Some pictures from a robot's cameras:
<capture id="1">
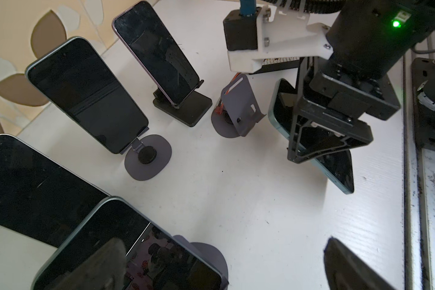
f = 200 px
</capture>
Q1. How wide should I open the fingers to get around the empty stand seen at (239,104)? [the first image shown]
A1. 96 millimeters.

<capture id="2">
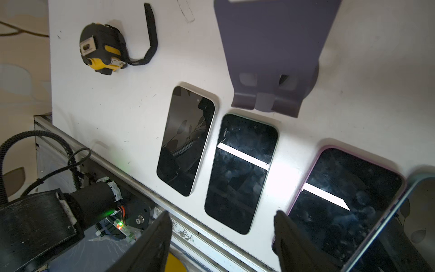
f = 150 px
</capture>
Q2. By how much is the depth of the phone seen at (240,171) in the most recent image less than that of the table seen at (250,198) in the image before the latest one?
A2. 109 millimeters.

